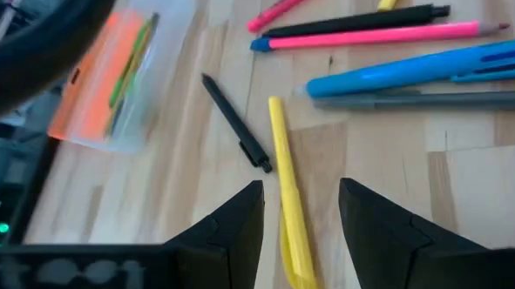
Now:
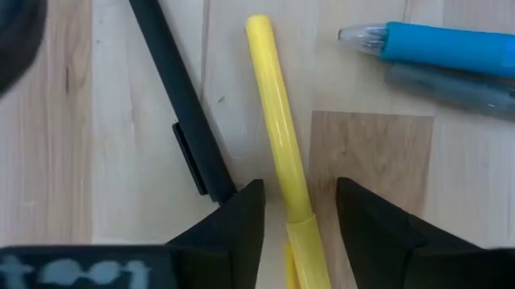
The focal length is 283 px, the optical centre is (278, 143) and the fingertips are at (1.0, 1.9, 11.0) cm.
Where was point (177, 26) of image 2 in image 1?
[238, 108]
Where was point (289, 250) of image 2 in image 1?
[283, 217]
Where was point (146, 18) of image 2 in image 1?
[225, 108]
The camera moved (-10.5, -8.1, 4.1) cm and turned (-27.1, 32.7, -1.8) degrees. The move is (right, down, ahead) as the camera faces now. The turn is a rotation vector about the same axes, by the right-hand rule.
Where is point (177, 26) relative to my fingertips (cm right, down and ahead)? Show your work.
In image 1: (238, 108)
Lens distortion: small
Corrected for the turn = (238, 108) rotated by (27.1, -32.7, 1.8) degrees = (-6, -105)
Disparity in x = -6 - 177 = -183 px
Pixels from centre = -6 - 278 = -284 px
Depth = (focal length * move right - pixels from centre * move ahead) / disparity = (283 * (-10.5) - (-284) * 4.1) / (-183) = (-2971.5 - (-1164.4)) / (-183) = -1807.1 / (-183) = 9.9 cm
Right of the camera = (x - centre x) * depth / focal length = (177 - 278) * 9.9 / 283 = -3.5 cm
Down from the camera = (y - centre y) * depth / focal length = (26 - 143) * 9.9 / 283 = -4.1 cm
From the fingertips = (right, down, depth) - fingertips = (-3.5, -4.1, 9.9) - (1.0, 1.9, 11.0) = (-4.5, -6.0, -1.1) cm
Would the fingertips close on that exact spot? no
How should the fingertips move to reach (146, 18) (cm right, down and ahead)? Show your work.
In image 1: (225, 108)
Lens distortion: small
Corrected for the turn = (225, 108) rotated by (27.1, -32.7, 1.8) degrees = (-36, -113)
Disparity in x = -36 - 146 = -182 px
Pixels from centre = -36 - 278 = -314 px
Depth = (focal length * move right - pixels from centre * move ahead) / disparity = (283 * (-10.5) - (-314) * 4.1) / (-182) = (-2971.5 - (-1287.4)) / (-182) = -1684.1 / (-182) = 9.3 cm
Right of the camera = (x - centre x) * depth / focal length = (146 - 278) * 9.3 / 283 = -4.3 cm
Down from the camera = (y - centre y) * depth / focal length = (18 - 143) * 9.3 / 283 = -4.1 cm
From the fingertips = (right, down, depth) - fingertips = (-4.3, -4.1, 9.3) - (1.0, 1.9, 11.0) = (-5.3, -6.0, -1.7) cm
Would the fingertips close on that exact spot? no
